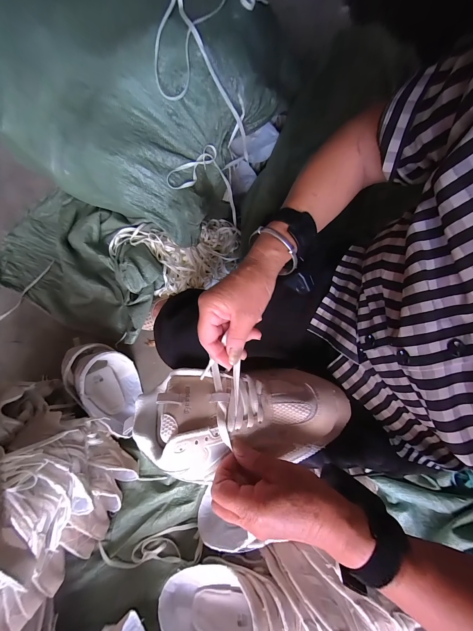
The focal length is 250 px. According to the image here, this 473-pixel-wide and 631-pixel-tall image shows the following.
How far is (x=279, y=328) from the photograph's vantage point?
342mm

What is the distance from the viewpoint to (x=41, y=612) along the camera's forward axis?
0.55 m

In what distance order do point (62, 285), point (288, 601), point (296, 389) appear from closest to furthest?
point (296, 389) < point (288, 601) < point (62, 285)

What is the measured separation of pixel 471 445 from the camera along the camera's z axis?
7.73 inches

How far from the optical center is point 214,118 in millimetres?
567

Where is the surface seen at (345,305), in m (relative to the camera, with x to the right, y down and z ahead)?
(0.147, -0.014, 0.339)

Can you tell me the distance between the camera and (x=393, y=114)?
23.0 cm

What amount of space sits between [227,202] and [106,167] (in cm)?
30.1

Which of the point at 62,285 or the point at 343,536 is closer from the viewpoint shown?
the point at 343,536

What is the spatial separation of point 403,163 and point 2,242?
1154 millimetres

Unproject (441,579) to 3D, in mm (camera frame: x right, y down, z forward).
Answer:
(166, 214, 203)

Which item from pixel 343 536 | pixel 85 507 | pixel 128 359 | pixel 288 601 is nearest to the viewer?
pixel 343 536

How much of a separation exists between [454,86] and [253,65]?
624 mm

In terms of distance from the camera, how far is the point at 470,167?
0.570 ft

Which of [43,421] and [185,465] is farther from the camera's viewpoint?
[43,421]

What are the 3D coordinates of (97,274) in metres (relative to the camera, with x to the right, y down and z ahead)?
(-0.446, -0.132, 0.808)

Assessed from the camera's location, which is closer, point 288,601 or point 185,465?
point 185,465

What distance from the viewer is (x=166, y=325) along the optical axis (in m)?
0.33

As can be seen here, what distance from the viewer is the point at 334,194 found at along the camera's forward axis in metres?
0.30

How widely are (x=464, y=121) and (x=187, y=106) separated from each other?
558mm

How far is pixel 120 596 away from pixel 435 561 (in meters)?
0.76

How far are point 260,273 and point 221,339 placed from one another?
90 millimetres

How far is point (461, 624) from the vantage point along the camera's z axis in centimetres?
19.2
